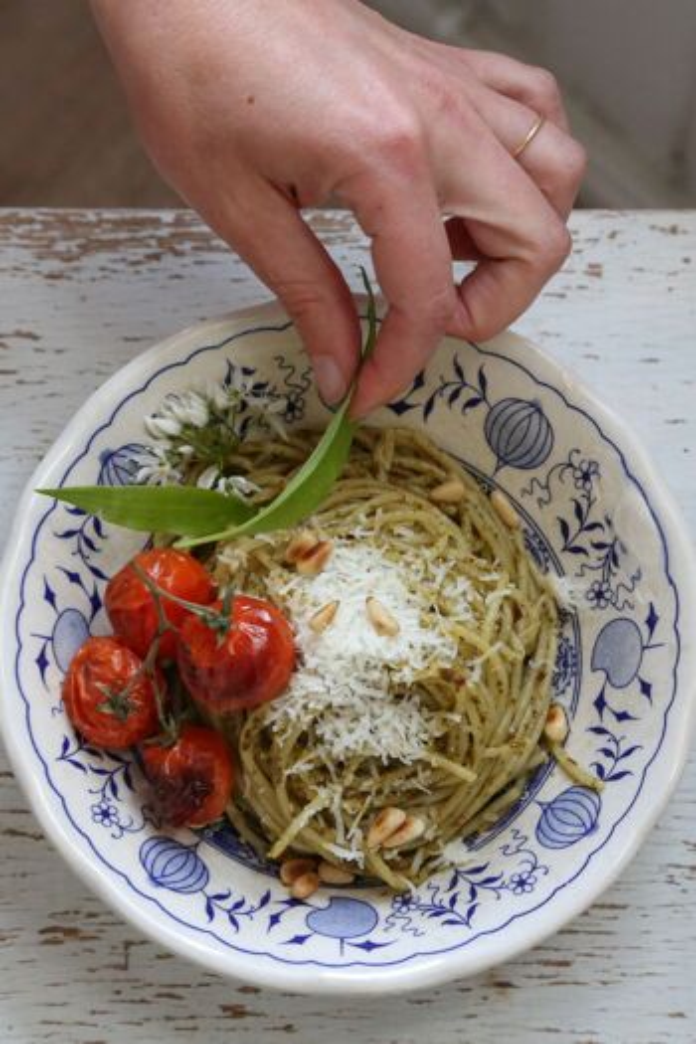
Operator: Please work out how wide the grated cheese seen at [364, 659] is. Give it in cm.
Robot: It measures about 4.9 cm.
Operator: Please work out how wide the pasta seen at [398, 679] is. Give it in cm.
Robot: It measures about 11.3 cm.
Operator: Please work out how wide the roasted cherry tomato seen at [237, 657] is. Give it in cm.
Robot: It measures about 3.8 cm.
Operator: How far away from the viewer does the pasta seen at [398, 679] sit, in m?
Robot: Somewhere near 0.710 m.
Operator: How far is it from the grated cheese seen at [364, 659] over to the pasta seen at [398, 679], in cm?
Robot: I get 1.4 cm.
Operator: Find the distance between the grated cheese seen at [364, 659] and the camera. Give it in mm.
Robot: Approximately 704 mm.
